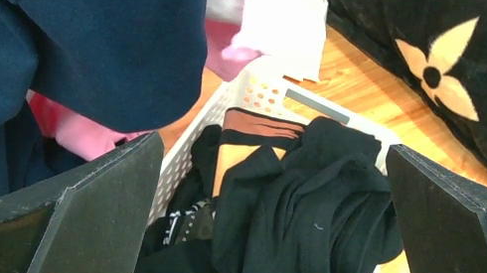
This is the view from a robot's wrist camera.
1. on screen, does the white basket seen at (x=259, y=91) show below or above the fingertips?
In the frame, the white basket seen at (x=259, y=91) is above the fingertips.
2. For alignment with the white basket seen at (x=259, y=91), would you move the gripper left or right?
Looks like left.
